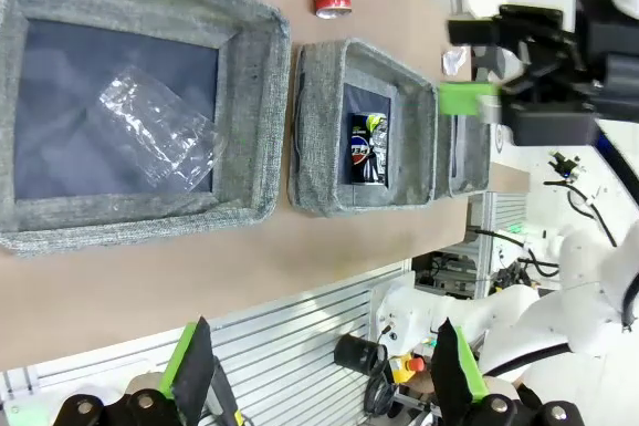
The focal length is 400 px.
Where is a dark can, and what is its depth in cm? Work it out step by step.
Pixel: (370, 127)
Opposite edges: (369, 113), (369, 184)
Apparent size = 184 − 113 = 71 px
True size ≈ 10.6 cm
Depth = focal length × true size ÷ apparent size = 400 × 10.6 ÷ 71 = 59.7 cm
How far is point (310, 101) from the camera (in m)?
0.484
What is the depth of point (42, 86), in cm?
27.5
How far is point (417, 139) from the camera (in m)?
0.686
